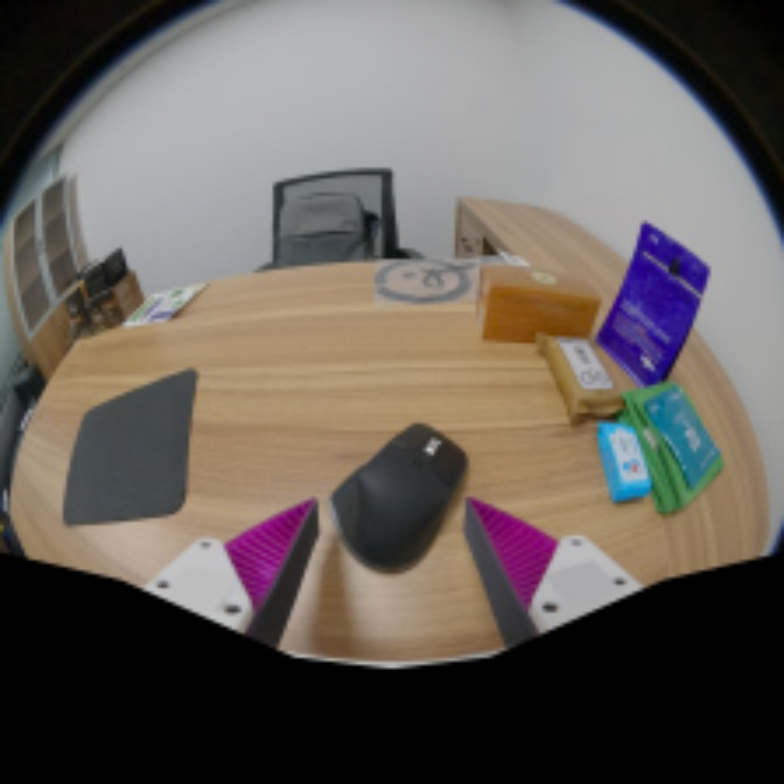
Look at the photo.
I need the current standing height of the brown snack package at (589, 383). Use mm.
36 millimeters

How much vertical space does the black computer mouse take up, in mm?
49 millimeters

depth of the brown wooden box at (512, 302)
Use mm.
323 millimeters

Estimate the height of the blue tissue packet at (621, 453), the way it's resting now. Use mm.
23 millimeters

